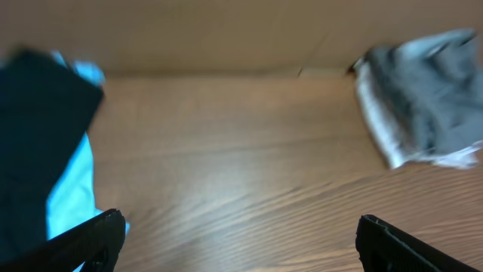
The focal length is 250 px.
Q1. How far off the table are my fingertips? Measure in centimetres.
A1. 33.6 cm

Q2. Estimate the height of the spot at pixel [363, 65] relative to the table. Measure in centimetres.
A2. 2.7 cm

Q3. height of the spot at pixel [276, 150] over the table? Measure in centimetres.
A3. 0.0 cm

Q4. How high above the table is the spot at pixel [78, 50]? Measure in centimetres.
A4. 6.7 cm

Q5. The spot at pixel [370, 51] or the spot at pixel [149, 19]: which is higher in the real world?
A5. the spot at pixel [149, 19]

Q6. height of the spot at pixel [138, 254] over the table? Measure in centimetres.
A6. 0.0 cm

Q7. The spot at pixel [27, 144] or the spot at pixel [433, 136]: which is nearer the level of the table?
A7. the spot at pixel [27, 144]

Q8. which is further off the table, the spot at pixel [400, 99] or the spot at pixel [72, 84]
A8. the spot at pixel [400, 99]

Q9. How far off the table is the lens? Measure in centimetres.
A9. 43.5 cm

